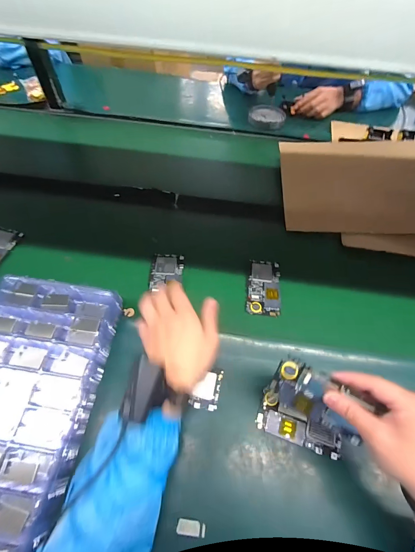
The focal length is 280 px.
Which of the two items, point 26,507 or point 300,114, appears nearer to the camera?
point 26,507

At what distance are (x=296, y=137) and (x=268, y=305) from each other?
569 millimetres

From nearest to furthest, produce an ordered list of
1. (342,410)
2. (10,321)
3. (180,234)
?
(342,410) → (10,321) → (180,234)

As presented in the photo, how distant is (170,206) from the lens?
67.9 centimetres

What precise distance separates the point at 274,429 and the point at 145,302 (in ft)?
0.89

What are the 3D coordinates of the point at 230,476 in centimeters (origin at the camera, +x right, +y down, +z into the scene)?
(3.3, 28.6, 40.1)

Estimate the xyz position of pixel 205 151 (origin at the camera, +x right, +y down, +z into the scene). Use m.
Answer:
(-0.007, -0.407, 0.921)

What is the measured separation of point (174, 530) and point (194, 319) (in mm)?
275

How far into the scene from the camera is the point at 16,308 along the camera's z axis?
464 millimetres

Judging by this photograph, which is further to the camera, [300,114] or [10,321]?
[300,114]

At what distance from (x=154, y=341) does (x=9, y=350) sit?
0.24 metres

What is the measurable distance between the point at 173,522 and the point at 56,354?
287 millimetres

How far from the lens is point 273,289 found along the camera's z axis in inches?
22.00

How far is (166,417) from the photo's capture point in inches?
12.78

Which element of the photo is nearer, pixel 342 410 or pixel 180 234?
pixel 342 410

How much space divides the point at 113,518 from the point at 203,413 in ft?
0.61

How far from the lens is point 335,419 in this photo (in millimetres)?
360

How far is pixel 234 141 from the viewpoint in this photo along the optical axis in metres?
0.86

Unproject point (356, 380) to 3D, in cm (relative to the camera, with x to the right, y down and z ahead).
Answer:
(17.2, 12.1, 32.6)

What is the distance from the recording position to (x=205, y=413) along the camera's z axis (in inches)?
17.33

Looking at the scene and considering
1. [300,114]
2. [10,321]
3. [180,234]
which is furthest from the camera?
[300,114]

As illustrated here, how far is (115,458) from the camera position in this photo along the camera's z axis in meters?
0.30

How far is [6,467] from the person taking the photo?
14.23 inches
